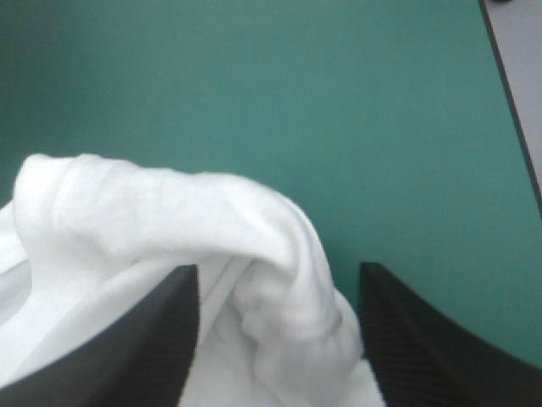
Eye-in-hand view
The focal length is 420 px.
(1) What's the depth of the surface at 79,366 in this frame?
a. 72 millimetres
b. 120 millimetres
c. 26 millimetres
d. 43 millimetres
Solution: a. 72 millimetres
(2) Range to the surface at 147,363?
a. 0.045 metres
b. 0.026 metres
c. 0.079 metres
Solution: c. 0.079 metres
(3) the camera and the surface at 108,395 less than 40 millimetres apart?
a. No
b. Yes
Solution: a. No
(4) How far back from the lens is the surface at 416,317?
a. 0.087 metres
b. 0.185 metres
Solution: a. 0.087 metres
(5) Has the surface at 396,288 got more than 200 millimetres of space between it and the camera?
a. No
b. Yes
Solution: a. No
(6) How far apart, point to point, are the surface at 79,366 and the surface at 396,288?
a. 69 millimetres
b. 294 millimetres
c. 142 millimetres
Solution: a. 69 millimetres
